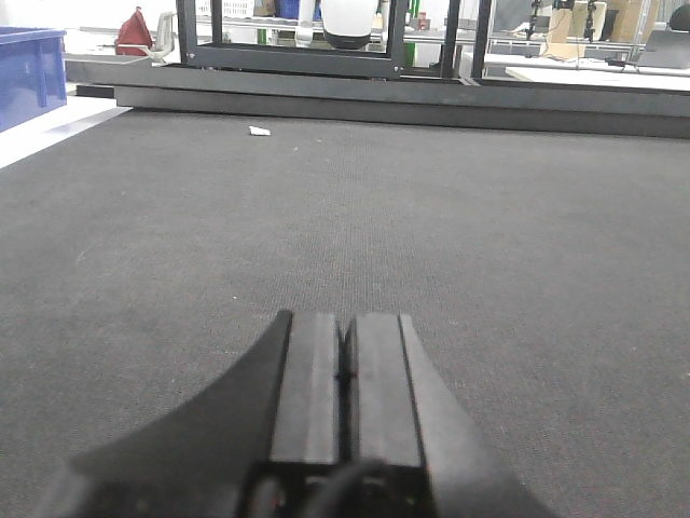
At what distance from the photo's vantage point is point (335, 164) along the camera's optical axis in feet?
2.458

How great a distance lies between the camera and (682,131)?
1.003 meters

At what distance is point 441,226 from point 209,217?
24.2cm

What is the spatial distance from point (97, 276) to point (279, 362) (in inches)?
14.57

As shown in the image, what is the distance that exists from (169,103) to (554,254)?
31.42 inches

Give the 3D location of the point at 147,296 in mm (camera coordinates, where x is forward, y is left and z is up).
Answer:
(397, 137, -45)

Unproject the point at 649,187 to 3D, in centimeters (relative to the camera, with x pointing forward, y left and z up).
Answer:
(72.0, -42.5, 6.4)

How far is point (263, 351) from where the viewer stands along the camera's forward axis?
101mm

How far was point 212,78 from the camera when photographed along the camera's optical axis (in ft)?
3.342

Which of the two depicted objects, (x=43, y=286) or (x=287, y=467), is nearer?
(x=287, y=467)

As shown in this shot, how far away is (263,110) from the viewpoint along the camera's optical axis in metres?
1.033

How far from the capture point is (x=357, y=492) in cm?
7.3

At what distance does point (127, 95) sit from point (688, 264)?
960 millimetres

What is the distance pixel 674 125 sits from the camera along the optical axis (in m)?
1.001

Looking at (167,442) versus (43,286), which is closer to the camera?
(167,442)

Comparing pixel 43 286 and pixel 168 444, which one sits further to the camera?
pixel 43 286

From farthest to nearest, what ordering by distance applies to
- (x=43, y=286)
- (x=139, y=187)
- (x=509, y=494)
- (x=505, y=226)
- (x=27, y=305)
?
(x=139, y=187), (x=505, y=226), (x=43, y=286), (x=27, y=305), (x=509, y=494)

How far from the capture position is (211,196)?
60.6cm

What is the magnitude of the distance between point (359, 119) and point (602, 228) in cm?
55.6

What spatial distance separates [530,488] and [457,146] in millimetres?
695

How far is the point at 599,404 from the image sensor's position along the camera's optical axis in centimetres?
31.5

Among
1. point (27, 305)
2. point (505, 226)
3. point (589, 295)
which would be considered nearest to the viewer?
point (27, 305)

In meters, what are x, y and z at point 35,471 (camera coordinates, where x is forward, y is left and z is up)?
(0.250, 0.138, -0.110)
